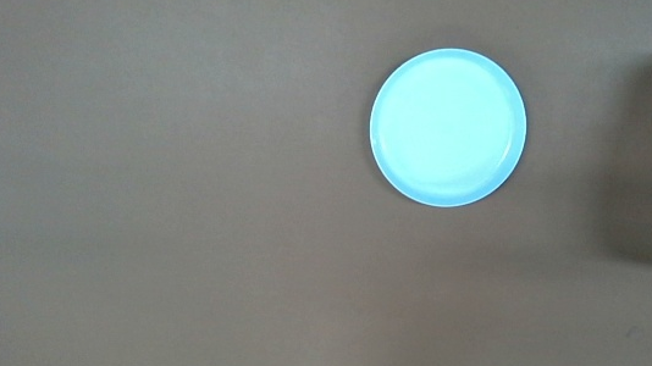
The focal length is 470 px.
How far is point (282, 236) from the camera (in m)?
0.618
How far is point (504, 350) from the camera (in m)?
0.643
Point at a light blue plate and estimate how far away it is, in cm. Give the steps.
Pixel: (448, 114)
Edges: (448, 49), (448, 206)
Apparent size = 206 − 49 = 157 px
True size ≈ 18.5 cm
Depth = focal length × true size / apparent size = 470 × 18.5 / 157 = 55.4 cm
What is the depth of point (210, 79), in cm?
57.5
